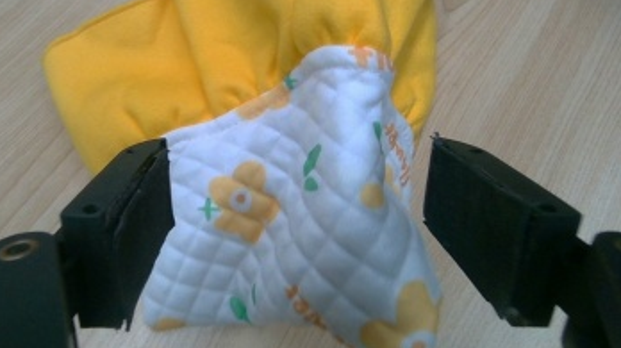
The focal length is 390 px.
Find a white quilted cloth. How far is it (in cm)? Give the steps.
Position in the image: (293, 248)
Edges: (288, 321), (318, 48)
Size in pixels = √((318 - 288)² + (321 - 48)²) = 275 px
Actual size ≈ 8.4 cm
Distance from the camera = focal length × actual size / size in pixels = 390 × 8.4 / 275 = 11.9 cm
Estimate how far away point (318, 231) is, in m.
0.110
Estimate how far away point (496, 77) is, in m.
0.196
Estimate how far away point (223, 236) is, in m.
0.145
